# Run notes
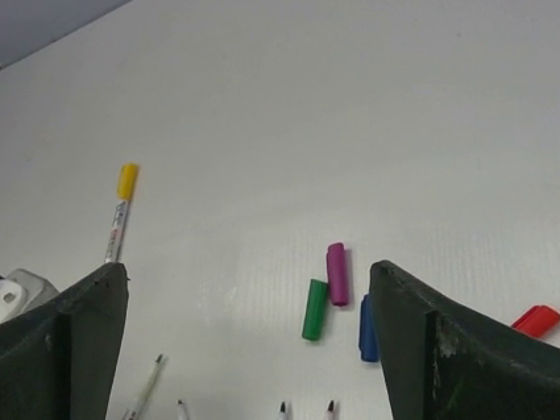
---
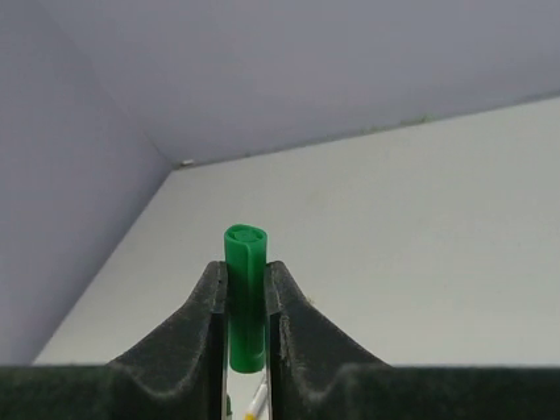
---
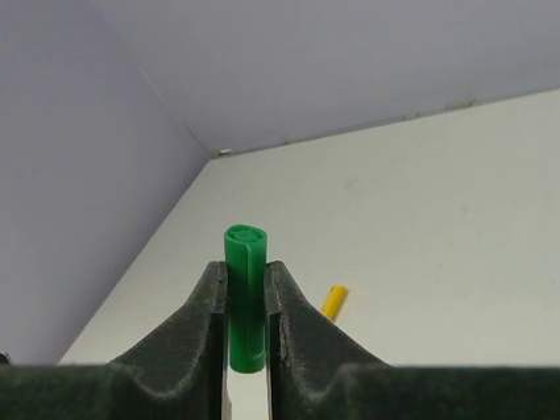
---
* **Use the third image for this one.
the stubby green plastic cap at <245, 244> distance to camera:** 137 mm
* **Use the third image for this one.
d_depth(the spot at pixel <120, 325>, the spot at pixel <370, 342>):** 261 mm
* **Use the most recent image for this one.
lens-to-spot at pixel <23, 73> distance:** 758 mm
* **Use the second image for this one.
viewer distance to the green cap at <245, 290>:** 141 mm
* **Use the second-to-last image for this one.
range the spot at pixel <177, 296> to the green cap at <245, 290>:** 559 mm
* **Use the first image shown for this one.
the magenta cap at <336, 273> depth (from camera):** 346 mm
